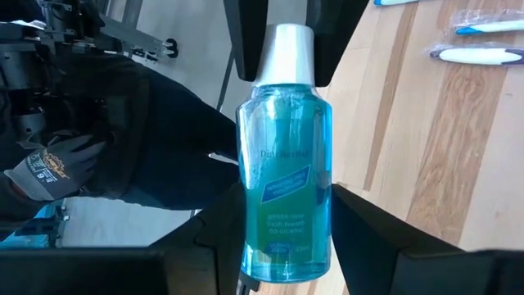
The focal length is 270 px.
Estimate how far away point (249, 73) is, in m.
0.09
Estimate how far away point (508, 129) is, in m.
0.22
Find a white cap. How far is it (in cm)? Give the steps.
Pixel: (286, 66)
Edges: (283, 24), (284, 83)
Size in the image = sqrt((284 - 283)**2 + (83 - 24)**2) = 59 px
True size ~ 1.9 cm
Depth = focal length * true size / size in the image = 270 * 1.9 / 59 = 8.7 cm
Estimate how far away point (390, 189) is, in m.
0.29
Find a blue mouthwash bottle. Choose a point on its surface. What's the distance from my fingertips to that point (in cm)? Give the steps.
Where the fingertips would meet: pixel (288, 194), depth ~ 10.9 cm
Blue mouthwash bottle: pixel (284, 115), depth ~ 8.5 cm
Forward = object depth - fingertip depth = 8.5 - 10.9 = -2.4 cm
Right of the fingertips ~ -0.3 cm
Down from the fingertips ~ -2.9 cm
Distance = sqrt(forward**2 + right**2 + down**2) = sqrt((-2.4)**2 + (-0.3)**2 + (-2.9)**2) = 3.8 cm
